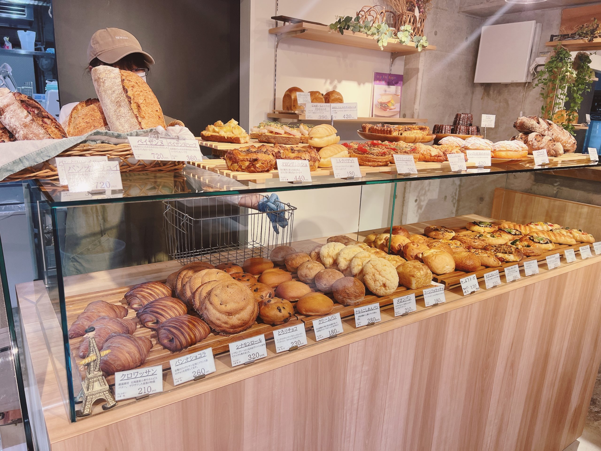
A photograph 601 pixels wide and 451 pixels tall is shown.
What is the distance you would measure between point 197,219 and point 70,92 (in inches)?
90.6

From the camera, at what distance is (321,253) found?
1.42 m

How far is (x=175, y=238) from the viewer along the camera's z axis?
1.36 metres

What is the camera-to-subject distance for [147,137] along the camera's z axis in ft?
3.50

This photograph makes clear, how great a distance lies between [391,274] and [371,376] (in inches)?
12.8

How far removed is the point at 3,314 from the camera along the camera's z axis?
3.43ft

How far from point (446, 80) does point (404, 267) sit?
3817mm

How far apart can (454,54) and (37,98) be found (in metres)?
4.07

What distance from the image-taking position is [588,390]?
2.38 meters

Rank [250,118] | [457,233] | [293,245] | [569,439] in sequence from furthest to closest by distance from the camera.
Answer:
[250,118] → [569,439] → [457,233] → [293,245]

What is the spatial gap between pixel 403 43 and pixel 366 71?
1.55 feet

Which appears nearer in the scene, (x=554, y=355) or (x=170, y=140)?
(x=170, y=140)

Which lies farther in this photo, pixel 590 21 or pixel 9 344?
pixel 590 21

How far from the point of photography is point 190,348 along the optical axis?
102cm

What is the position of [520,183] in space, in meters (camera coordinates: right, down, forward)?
(1.15, -0.22, 2.20)

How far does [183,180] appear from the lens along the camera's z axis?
107cm

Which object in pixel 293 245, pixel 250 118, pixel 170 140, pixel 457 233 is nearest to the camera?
pixel 170 140

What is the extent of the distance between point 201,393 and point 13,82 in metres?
2.80

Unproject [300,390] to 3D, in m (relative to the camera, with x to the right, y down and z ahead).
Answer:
(0.00, 0.46, 1.17)

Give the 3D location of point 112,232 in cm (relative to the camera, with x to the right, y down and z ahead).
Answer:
(-47, 2, 105)

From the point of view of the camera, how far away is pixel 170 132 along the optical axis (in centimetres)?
117

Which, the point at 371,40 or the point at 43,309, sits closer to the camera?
the point at 43,309

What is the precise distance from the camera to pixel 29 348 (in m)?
1.11
